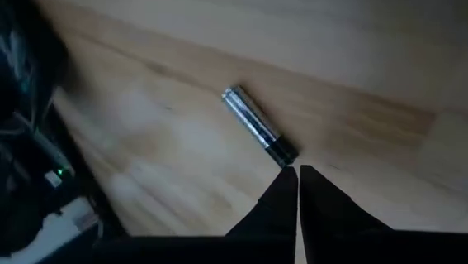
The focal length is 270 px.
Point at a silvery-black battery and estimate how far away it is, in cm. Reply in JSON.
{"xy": [279, 148], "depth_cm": 12.0}
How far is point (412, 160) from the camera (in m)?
0.09
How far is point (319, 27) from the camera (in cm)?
8.6
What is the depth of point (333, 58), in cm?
8.8
